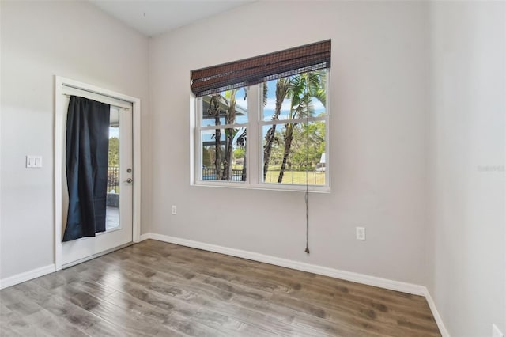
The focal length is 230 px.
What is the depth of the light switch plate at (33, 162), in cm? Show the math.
Edge pixels: (26, 161), (42, 161)
Real span ≈ 15.4 cm
Span in the image = 42 − 26 = 16 px
Depth = focal length × real span / span in the image = 230 × 15.4 / 16 = 221.4 cm
